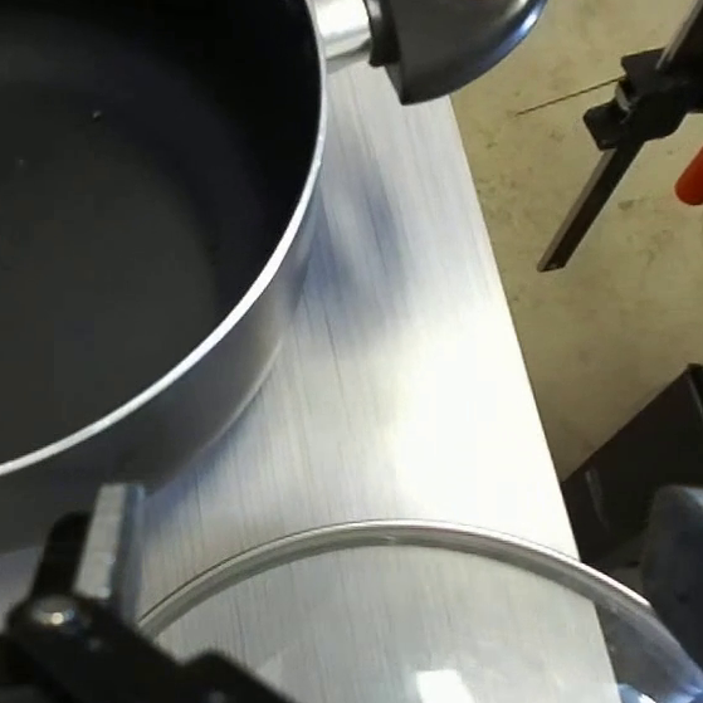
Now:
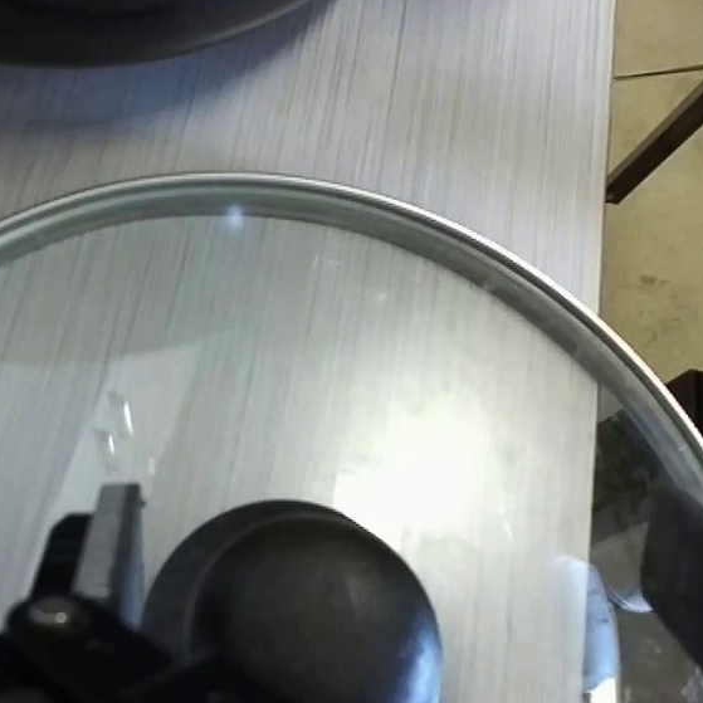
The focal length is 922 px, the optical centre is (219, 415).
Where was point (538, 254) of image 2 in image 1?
[508, 503]
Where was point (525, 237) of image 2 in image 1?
[492, 492]
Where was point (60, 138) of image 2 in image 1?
hidden
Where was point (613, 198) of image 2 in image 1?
[556, 266]
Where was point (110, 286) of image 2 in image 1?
hidden
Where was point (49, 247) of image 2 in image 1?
hidden
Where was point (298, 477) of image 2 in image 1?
out of view
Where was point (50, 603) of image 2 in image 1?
on the gripper
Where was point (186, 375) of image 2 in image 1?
out of view
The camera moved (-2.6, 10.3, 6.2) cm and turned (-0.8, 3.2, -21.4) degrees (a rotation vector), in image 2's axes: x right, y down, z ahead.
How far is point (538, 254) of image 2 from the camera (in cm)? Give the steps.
Same point in image 1: (508, 503)
Lens distortion: small
With the camera's turn undone = (508, 503) rotated by (0.8, -3.2, 21.4) degrees = (405, 577)
Shift in y = 577 - 254 = 323 px
Pixels from centre = 577 - 415 = 162 px
Depth = (focal length * move down - pixels from centre * move ahead) / shift = (922 * 10.3 - 162 * 6.2) / 323 = (9496.6 - 1004.4) / 323 = 8492.2 / 323 = 26.3 cm
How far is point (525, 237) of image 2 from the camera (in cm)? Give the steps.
Same point in image 1: (492, 492)
Lens distortion: small
With the camera's turn undone = (492, 492) rotated by (0.8, -3.2, 21.4) degrees = (394, 562)
Shift in y = 562 - 237 = 325 px
Pixels from centre = 562 - 415 = 147 px
Depth = (focal length * move down - pixels from centre * move ahead) / shift = (922 * 10.3 - 147 * 6.2) / 325 = (9496.6 - 911.4) / 325 = 8585.2 / 325 = 26.4 cm
